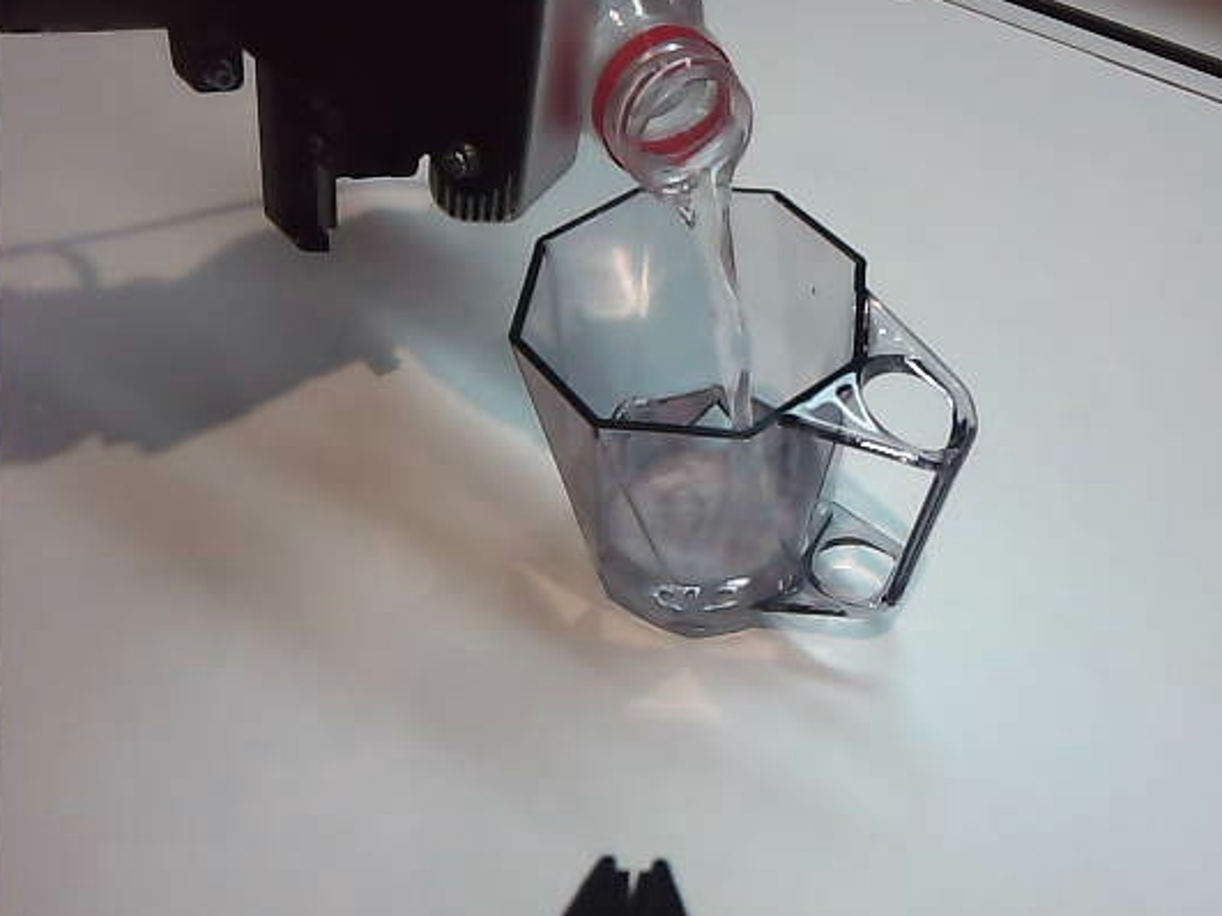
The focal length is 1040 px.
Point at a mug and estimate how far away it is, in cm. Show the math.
Location: (714, 523)
Edge pixels: (562, 475), (920, 340)
Size in pixels = √((920 - 562)² + (475 - 340)²) = 383 px
Real size ≈ 8.9 cm
Distance from the camera = focal length · real size / size in pixels = 1040 · 8.9 / 383 = 24.2 cm
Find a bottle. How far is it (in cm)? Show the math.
Location: (668, 100)
Edge pixels: (592, 74), (735, 74)
Size in pixels = 735 - 592 = 143 px
Real size ≈ 2.8 cm
Distance from the camera = focal length · real size / size in pixels = 1040 · 2.8 / 143 = 20.4 cm
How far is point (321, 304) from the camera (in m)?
0.368
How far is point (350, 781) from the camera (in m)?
0.271
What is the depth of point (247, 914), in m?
0.252
